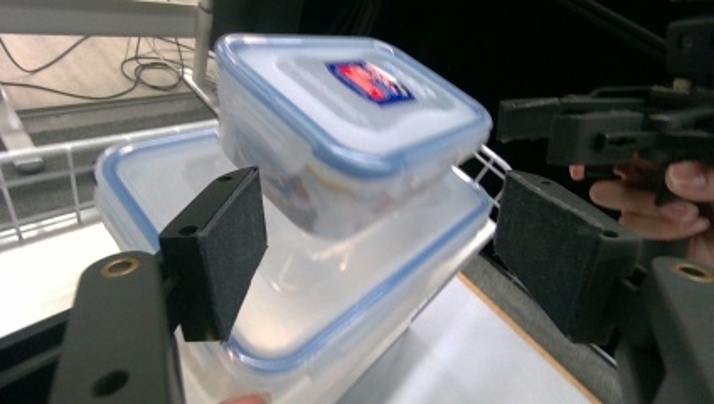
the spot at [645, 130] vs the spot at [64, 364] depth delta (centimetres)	12.0
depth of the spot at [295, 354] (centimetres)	12.7
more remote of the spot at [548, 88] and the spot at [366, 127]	spot at [548, 88]
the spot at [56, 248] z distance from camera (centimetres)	37.5
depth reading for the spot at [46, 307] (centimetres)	33.4
